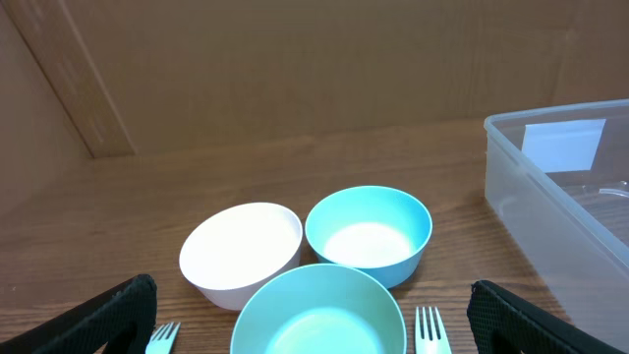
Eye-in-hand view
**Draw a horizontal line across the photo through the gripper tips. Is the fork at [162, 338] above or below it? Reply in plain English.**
In the photo, the fork at [162, 338] is below the gripper tips.

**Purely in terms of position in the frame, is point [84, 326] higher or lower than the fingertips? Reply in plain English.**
In the frame, point [84, 326] appears lower than the fingertips.

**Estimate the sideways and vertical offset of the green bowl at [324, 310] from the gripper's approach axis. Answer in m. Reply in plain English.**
Go 0.009 m right and 0.149 m down.

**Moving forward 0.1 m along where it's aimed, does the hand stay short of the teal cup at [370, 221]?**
yes

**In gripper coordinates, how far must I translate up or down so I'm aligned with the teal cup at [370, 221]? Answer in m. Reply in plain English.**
You'd move 0.136 m down.

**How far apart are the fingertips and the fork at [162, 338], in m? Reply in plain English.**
It's 0.242 m.

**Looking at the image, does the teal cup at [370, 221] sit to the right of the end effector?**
yes

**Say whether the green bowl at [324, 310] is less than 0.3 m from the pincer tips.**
yes

